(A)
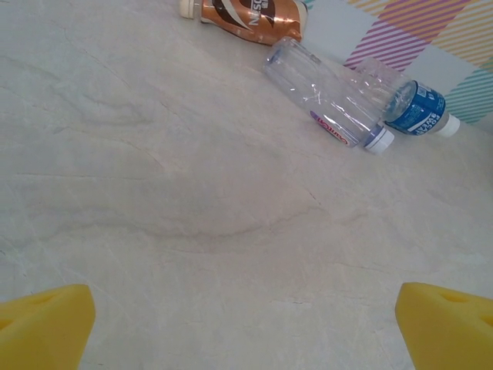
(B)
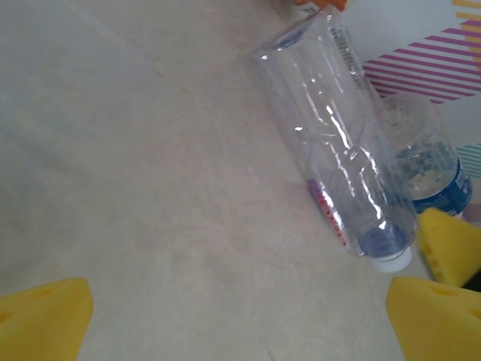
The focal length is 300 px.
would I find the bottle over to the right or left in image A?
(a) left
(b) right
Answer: (b) right
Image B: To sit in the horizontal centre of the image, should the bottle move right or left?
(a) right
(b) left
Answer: (b) left
